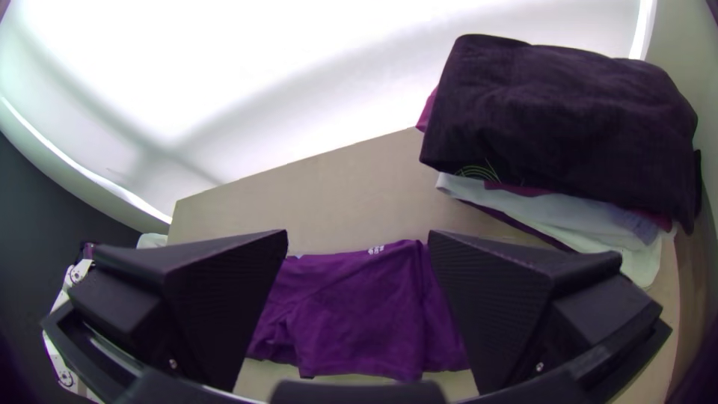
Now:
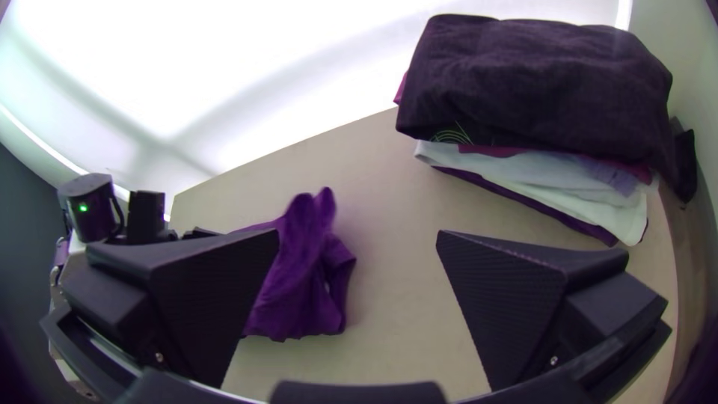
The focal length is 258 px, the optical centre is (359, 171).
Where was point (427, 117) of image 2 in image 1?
[456, 153]
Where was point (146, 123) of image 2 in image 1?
[150, 128]
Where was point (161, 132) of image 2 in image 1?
[163, 138]
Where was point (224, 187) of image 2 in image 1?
[229, 198]
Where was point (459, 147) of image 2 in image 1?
[485, 183]
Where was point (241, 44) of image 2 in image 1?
[252, 52]
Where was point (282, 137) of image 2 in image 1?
[291, 149]
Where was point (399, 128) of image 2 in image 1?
[423, 160]
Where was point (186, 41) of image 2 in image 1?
[192, 46]
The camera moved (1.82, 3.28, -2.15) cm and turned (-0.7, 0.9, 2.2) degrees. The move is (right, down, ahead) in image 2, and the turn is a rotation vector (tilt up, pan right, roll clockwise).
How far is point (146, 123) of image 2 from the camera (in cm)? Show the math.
Match in image 1: (150, 128)
Lens distortion: too large to triangulate
Depth by eye: about 51.8 cm
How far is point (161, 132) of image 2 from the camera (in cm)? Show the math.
Match in image 1: (163, 138)
Lens distortion: too large to triangulate
Depth by eye: about 55.8 cm
